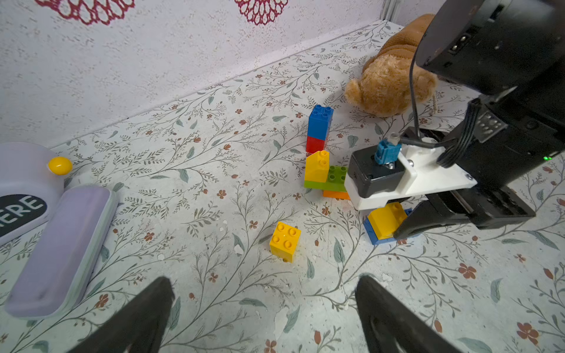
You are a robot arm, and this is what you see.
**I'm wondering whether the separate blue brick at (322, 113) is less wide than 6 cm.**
yes

